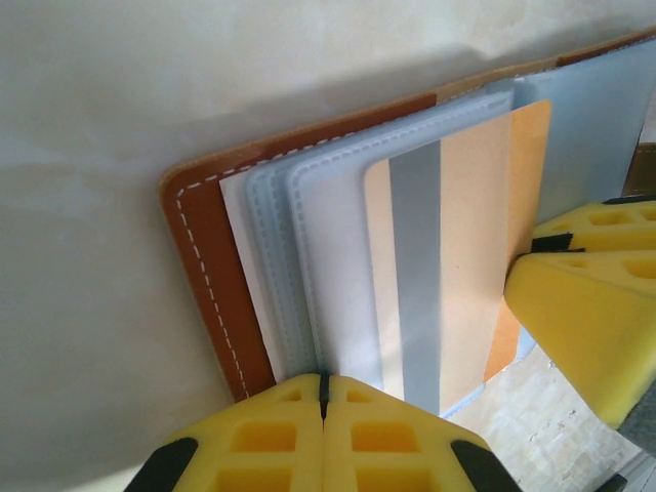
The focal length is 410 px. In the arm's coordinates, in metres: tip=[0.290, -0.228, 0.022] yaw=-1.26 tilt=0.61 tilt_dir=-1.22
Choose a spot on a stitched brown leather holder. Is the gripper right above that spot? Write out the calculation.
Stitched brown leather holder: pixel (190, 190)
Where the gripper would land: (304, 374)
Gap right in the image ≈ -0.023 m
Gap up in the image ≈ 0.053 m
Image right, in the arm's axes = (cos(yaw), sin(yaw)) = (cos(-1.26), sin(-1.26)) = (0.306, -0.952)
Image up, in the arm's axes = (-sin(yaw), cos(yaw)) = (0.952, 0.306)
Move = gap right · image right + gap up · image up = -0.023 · (0.306, -0.952) + 0.053 · (0.952, 0.306) = (0.043, 0.038) m
New position = tip + move = (0.290, -0.228) + (0.043, 0.038) = (0.333, -0.190) m
Length of the move = √(0.043² + 0.038²) = 0.057 m
Lined up (within 0.02 m)? 0.057 ≥ 0.02, so no
